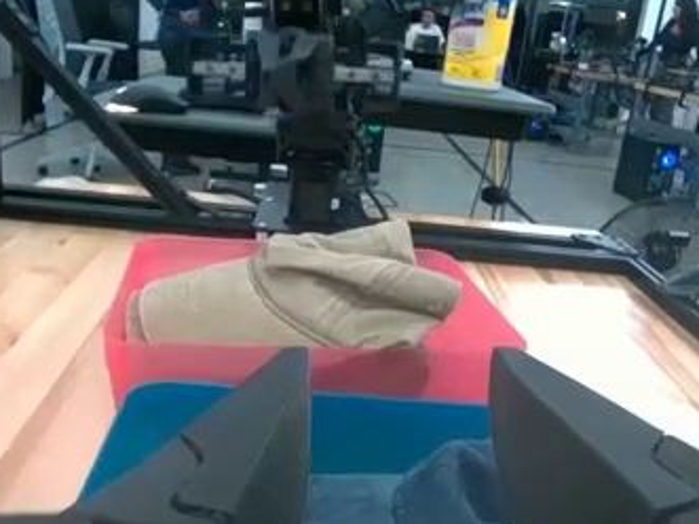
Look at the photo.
From this vantage point, how far off is the tan hat? [cm]
43.8
What lateral offset do the fingertips have to make up to be aligned with the tan hat? [cm] Count left as positive.
+1.9
